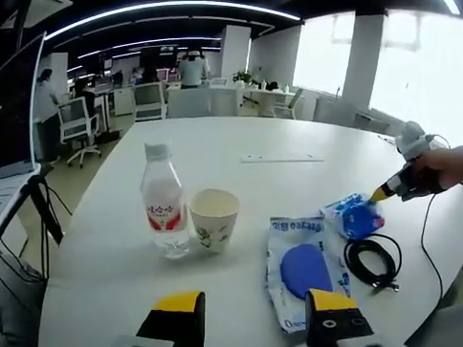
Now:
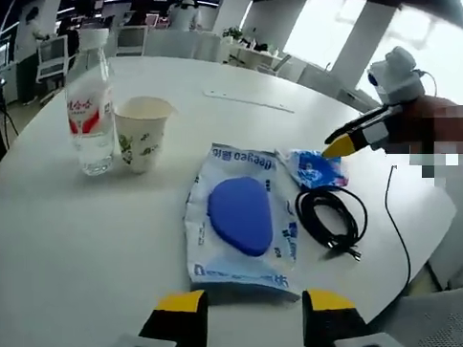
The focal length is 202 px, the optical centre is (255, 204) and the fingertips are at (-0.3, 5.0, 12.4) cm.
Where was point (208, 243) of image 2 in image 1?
[288, 303]
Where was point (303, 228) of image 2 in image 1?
[353, 275]
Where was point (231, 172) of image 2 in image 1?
[292, 241]
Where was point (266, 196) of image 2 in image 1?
[321, 255]
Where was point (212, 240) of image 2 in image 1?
[291, 300]
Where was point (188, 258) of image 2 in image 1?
[279, 317]
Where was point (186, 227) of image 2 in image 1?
[270, 294]
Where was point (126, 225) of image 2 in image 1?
[220, 299]
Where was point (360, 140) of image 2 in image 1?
[388, 190]
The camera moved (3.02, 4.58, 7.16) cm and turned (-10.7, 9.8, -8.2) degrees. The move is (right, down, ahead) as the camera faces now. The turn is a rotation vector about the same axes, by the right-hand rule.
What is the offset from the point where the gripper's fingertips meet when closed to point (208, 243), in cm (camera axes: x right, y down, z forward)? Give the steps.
Match in image 1: (288, 303)
Lens distortion: too large to triangulate
Depth ≈ 18.5 cm
Right of the camera ≈ -4.5 cm
Down from the camera ≈ 3.6 cm
From the fingertips = (right, down, depth) − fingertips = (-4.5, 3.6, 18.5) − (-0.3, 5.0, 12.4) = (-4.2, -1.4, 6.1) cm
Is that point where the fingertips would close? no
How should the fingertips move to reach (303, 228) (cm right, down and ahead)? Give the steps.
Match in image 1: (353, 275)
Lens distortion: too large to triangulate
Depth ≈ 25.8 cm
Right of the camera ≈ 6.3 cm
Down from the camera ≈ 3.2 cm
From the fingertips = (right, down, depth) − fingertips = (6.3, 3.2, 25.8) − (-0.3, 5.0, 12.4) = (6.6, -1.8, 13.4) cm
Is that point where the fingertips would close? no
